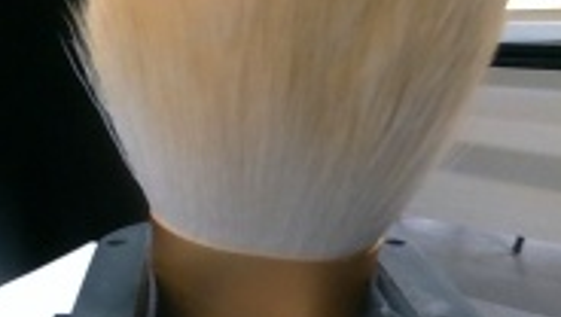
Which object, the spot at column 38, row 74 or the spot at column 193, row 13, has more distance to the camera? -> spot at column 38, row 74
Check whether the distance from the camera to the big brush at column 297, row 68 exceeds 16 centimeters. -> No
I need to know if the spot at column 446, row 56 is closer than 4.3 centimeters to the camera. -> No
